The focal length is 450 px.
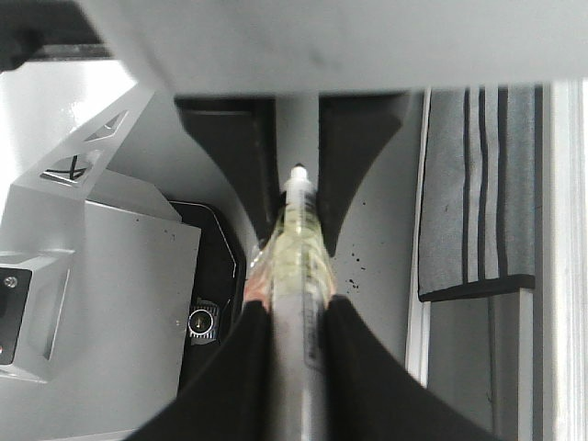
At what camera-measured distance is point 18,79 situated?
439mm

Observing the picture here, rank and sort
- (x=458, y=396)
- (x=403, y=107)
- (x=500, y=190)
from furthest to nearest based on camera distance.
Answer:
1. (x=458, y=396)
2. (x=500, y=190)
3. (x=403, y=107)

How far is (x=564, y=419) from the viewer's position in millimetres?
258

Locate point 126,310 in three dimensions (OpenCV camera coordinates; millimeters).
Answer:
(-249, 145, 658)

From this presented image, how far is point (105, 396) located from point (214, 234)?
0.416m

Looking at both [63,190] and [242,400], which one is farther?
[63,190]

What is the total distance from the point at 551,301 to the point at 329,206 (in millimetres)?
214

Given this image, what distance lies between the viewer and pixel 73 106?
1.415ft

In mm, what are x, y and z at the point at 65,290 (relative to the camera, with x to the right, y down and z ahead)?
(-271, 93, 530)

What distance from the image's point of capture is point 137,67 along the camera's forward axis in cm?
4.9

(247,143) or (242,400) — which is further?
(247,143)

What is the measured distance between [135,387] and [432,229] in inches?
19.71

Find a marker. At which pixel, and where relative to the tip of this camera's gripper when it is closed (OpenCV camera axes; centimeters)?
[299, 248], offset (0.0, -2.1, 1.1)

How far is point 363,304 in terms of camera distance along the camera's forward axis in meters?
1.068

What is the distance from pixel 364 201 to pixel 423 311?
506 mm

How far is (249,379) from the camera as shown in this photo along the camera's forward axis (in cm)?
7.8

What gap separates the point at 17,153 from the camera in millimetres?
452

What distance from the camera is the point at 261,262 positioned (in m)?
0.139
